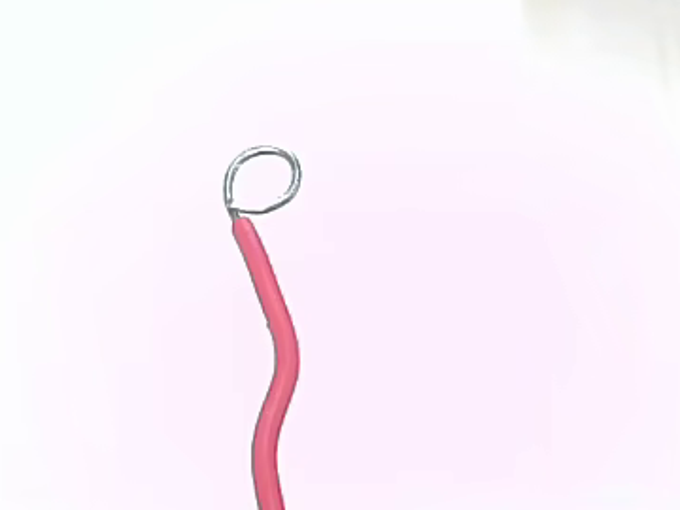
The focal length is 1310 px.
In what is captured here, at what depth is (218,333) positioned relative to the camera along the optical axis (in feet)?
0.84

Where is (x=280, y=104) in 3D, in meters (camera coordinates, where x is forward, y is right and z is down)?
(0.281, -0.013, -0.033)

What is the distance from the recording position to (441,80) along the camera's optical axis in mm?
282

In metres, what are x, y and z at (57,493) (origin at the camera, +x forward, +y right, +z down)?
(0.241, -0.055, 0.045)

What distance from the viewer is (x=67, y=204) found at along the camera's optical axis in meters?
0.27

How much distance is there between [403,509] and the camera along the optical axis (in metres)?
0.24

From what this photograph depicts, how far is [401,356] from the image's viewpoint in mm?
251

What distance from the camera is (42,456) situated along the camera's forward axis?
24.5cm

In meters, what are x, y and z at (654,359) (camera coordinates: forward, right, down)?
(0.248, 0.061, 0.020)

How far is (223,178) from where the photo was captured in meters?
0.27

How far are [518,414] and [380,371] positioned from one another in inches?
1.09

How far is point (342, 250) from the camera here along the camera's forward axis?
0.26 meters

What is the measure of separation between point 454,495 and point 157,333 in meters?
0.07

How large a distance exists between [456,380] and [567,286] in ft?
0.10

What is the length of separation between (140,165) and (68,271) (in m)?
0.03

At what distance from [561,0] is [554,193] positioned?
0.05 metres

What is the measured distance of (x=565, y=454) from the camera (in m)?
0.24

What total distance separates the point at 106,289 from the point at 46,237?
2.0 centimetres
